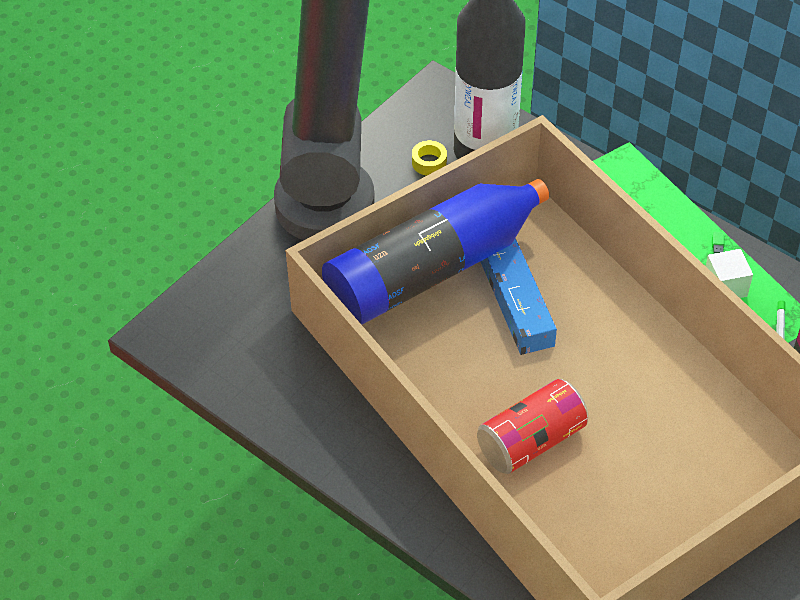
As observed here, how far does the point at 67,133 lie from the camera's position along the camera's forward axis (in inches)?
129.20

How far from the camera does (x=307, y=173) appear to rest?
2.024m

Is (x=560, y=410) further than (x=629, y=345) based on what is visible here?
No

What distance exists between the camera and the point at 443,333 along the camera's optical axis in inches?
79.46

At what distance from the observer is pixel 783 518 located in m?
1.814

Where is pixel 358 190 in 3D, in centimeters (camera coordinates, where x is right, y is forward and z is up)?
(-5.5, 212.9, 14.6)

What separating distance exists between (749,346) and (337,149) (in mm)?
562

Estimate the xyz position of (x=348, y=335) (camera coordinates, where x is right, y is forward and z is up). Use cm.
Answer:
(-6.1, 190.4, -4.2)

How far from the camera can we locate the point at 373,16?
349.7 cm

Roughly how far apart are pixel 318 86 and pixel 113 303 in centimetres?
118.9

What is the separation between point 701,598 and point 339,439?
18.24 inches

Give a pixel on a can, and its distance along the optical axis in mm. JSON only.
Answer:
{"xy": [532, 426], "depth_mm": 1854}

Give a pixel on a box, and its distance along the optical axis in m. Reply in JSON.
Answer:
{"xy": [520, 300], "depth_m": 2.003}

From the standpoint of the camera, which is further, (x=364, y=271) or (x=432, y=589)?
(x=432, y=589)

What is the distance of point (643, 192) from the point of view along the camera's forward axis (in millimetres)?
2169

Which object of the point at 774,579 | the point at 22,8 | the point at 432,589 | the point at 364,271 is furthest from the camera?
the point at 22,8

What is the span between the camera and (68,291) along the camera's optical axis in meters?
3.021

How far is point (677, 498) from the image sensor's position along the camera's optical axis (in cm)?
186.4

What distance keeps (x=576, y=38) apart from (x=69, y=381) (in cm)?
110.1
